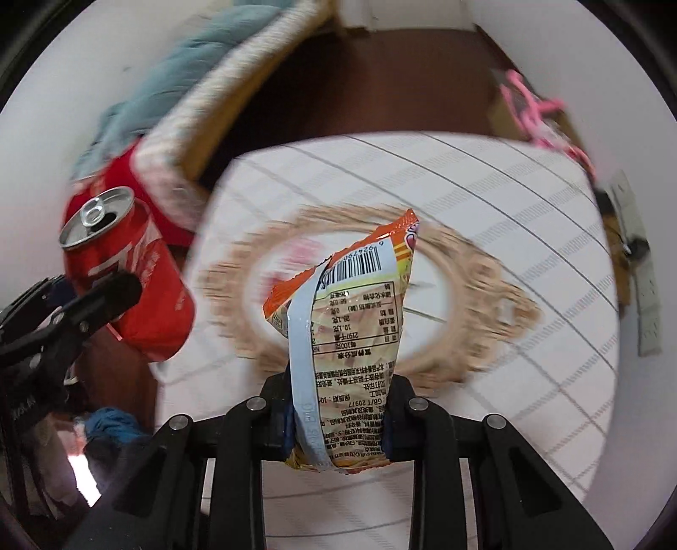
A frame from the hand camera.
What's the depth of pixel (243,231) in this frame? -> 33.6 cm.
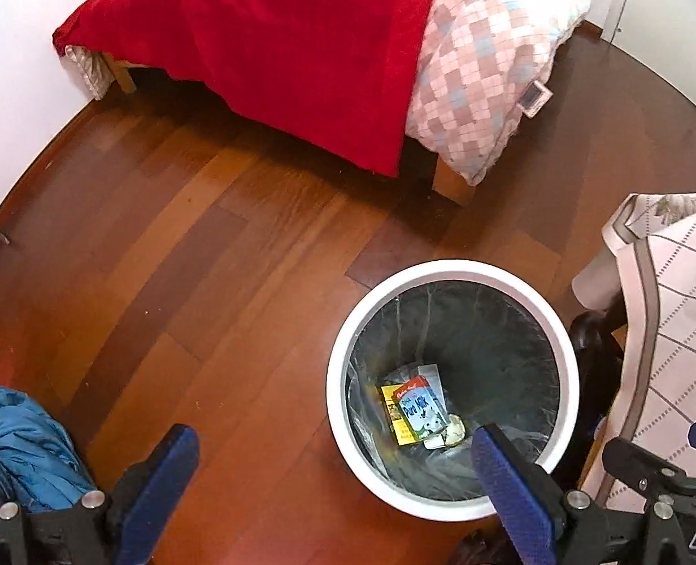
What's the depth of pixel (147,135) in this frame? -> 92.2 cm.
